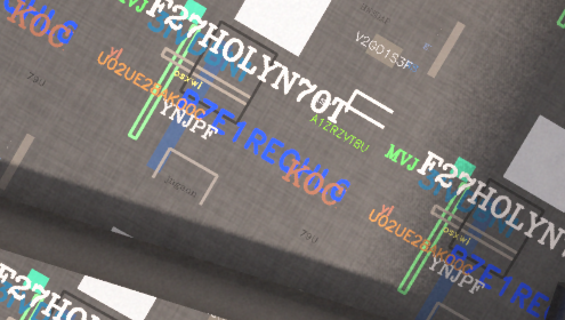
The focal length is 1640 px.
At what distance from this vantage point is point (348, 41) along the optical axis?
814 mm

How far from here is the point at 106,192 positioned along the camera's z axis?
822 mm

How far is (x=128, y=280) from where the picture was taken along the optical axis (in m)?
0.803

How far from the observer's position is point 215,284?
2.636 feet

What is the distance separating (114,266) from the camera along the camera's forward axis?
2.627 feet

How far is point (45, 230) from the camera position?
2.622ft

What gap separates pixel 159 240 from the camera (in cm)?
82.5

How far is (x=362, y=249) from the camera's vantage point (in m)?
0.827
